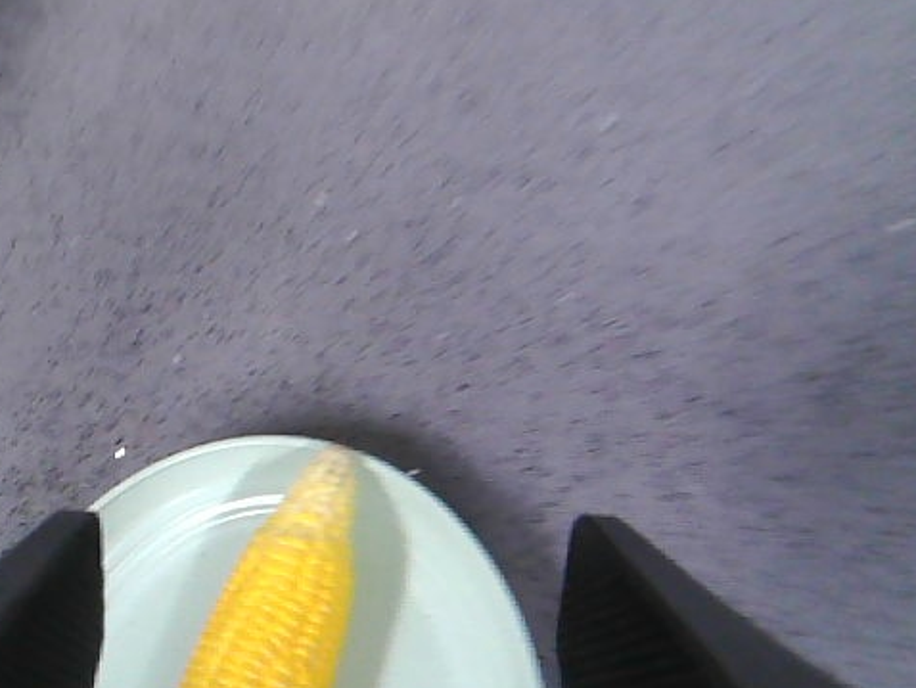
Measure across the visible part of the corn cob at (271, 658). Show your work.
Actual size ≈ 4.2 cm
Endpoints: (206, 631), (331, 683)
Size in the image = √((331 − 206)² + (683 − 631)²) = 135 px
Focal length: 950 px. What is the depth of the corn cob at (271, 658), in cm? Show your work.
Distance from the camera = focal length × actual size ÷ size in the image = 950 × 4.2 ÷ 135 = 29.6 cm
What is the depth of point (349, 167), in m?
0.413
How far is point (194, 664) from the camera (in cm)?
29.9
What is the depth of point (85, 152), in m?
0.461
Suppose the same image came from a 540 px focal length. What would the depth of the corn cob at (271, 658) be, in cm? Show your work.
Distance from the camera = focal length × actual size ÷ size in the image = 540 × 4.2 ÷ 135 = 16.8 cm
